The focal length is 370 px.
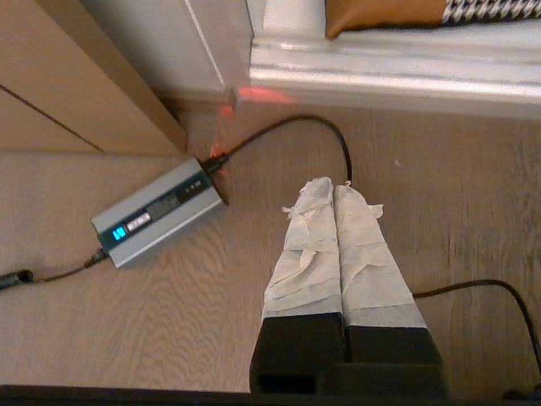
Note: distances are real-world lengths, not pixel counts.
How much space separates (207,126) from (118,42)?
218mm

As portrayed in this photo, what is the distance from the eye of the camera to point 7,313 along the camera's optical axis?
696 mm

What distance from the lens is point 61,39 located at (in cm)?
36.4

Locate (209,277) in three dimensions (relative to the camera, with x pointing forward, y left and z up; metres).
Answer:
(0.668, 0.109, -0.136)

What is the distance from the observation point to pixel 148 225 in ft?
2.110

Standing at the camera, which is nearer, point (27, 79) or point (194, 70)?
point (27, 79)

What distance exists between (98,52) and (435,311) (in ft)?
2.071

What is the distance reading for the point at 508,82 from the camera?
615mm

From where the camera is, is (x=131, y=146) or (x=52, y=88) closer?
(x=52, y=88)

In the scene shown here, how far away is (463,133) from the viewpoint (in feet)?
2.228

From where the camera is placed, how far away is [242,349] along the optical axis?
640 millimetres

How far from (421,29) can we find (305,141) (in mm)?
277

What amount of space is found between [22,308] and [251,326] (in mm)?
427

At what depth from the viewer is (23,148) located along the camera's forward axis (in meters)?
0.714

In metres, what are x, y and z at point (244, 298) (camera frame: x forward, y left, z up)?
(0.655, 0.045, -0.170)

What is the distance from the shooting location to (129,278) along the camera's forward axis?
68.3 cm
